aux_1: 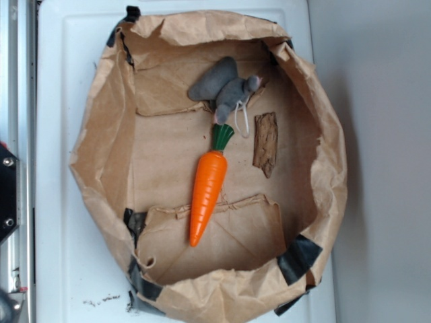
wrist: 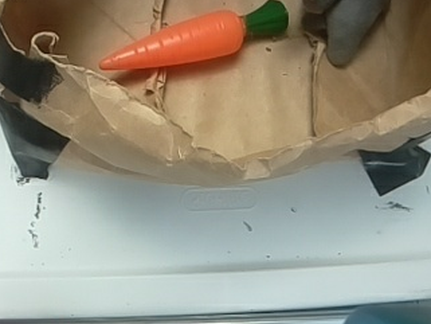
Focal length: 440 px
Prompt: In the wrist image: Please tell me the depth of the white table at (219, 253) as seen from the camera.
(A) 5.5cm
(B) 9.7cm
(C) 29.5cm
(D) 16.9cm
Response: C

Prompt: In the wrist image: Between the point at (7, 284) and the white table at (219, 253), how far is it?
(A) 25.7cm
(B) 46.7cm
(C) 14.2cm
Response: C

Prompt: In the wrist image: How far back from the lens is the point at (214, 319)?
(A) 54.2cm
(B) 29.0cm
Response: B

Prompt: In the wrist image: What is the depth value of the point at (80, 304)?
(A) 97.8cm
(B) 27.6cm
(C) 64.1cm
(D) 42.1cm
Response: B

